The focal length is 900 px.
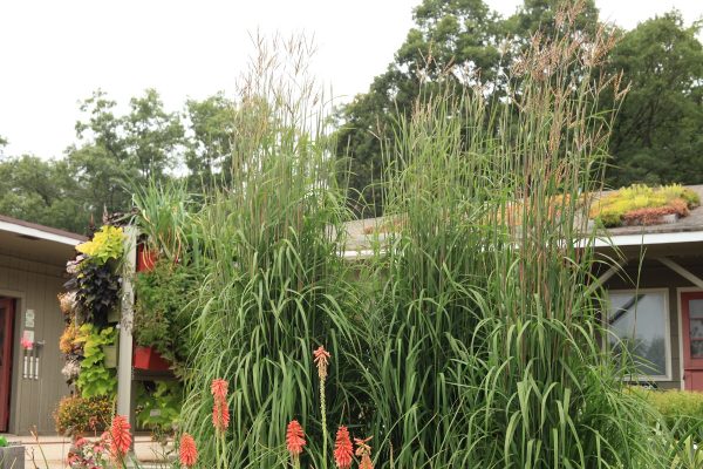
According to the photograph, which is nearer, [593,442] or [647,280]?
[593,442]

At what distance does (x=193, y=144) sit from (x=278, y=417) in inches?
1171

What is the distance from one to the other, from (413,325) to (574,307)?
635 millimetres

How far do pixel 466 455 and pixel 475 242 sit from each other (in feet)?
2.98

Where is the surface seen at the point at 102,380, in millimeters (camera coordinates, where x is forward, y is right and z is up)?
(5906, -1625, -952)

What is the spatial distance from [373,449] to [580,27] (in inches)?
82.3

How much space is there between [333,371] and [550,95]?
4.47 ft

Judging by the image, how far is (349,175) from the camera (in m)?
4.25

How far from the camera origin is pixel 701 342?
10586mm

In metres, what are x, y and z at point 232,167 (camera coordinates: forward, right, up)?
(3.90, -0.51, 0.29)

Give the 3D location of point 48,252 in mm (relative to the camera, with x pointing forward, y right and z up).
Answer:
(12945, -4332, -260)

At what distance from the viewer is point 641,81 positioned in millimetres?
23344

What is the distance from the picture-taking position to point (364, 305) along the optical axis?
12.2 feet

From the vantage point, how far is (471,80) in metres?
4.12

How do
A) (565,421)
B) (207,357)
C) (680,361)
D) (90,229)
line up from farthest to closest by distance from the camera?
(680,361) → (90,229) → (207,357) → (565,421)

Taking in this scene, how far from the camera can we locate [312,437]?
3426 millimetres

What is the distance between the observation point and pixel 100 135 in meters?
31.4

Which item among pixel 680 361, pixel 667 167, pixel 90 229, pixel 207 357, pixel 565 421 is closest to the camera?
pixel 565 421

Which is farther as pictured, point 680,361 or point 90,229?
point 680,361

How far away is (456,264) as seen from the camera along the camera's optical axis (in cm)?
356

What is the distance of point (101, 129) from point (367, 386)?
1159 inches

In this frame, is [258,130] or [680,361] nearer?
[258,130]

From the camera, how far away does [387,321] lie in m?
3.67
